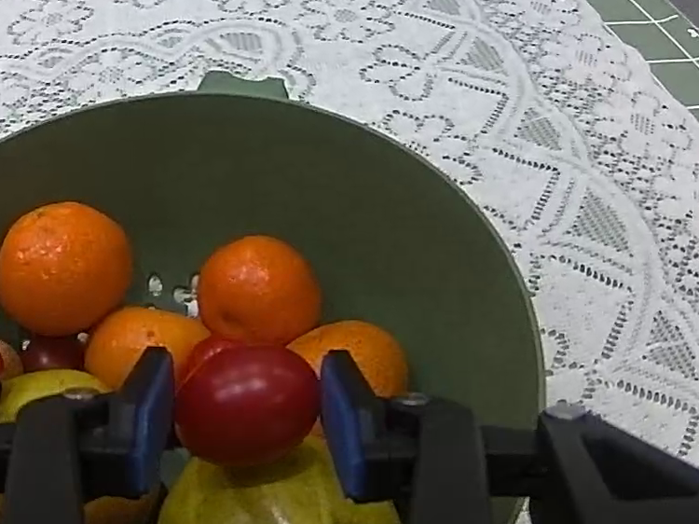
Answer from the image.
**Using clock directions with 12 straight ahead, is the orange at <64, 265> nearer 3 o'clock or 9 o'clock for someone behind the camera facing the same way?
A: 3 o'clock B: 9 o'clock**
B

**Would 'it's to the right of the oval tomato at <251, 404>' be a correct hint for locating the orange at <64, 265> in this photo?
A: no B: yes**
A

**Would a depth camera at this viewpoint give the oval tomato at <251, 404> a greater depth reading than the orange at <64, 265>?
A: yes B: no**
B

